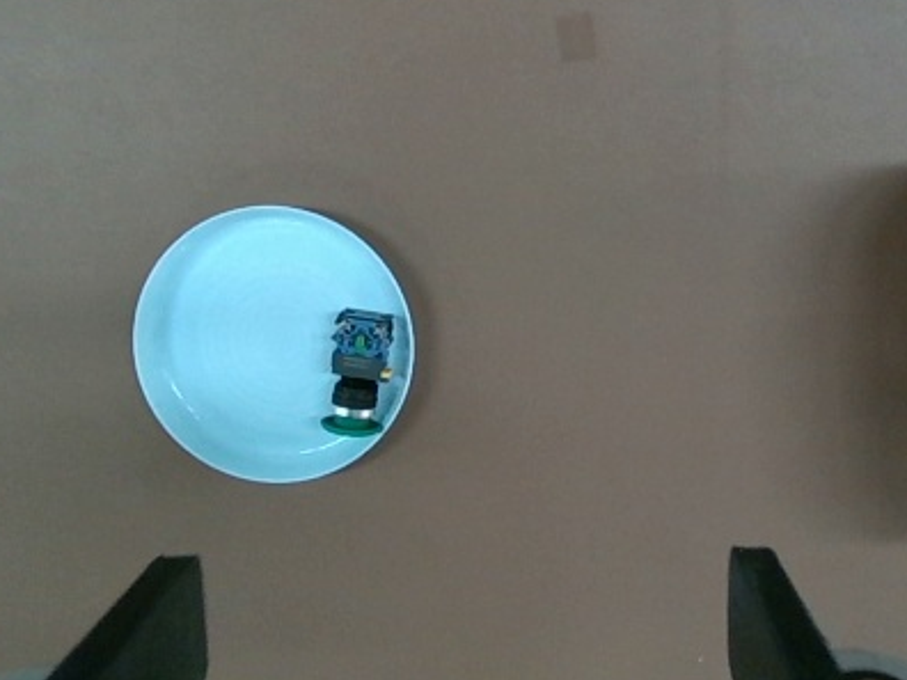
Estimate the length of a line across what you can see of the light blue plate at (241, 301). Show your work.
Real size ≈ 18.5 cm
Opposite edges: (174, 244), (373, 444)
Apparent size = √((373 − 174)² + (444 − 244)²) = 282 px
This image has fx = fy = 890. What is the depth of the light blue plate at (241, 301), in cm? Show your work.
Depth = focal length × real size ÷ apparent size = 890 × 18.5 ÷ 282 = 58.4 cm
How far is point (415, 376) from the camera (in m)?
0.60
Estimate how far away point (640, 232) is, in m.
0.58
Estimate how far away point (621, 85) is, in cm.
57.6
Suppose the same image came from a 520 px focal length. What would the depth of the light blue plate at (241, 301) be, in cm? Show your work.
Depth = focal length × real size ÷ apparent size = 520 × 18.5 ÷ 282 = 34.1 cm
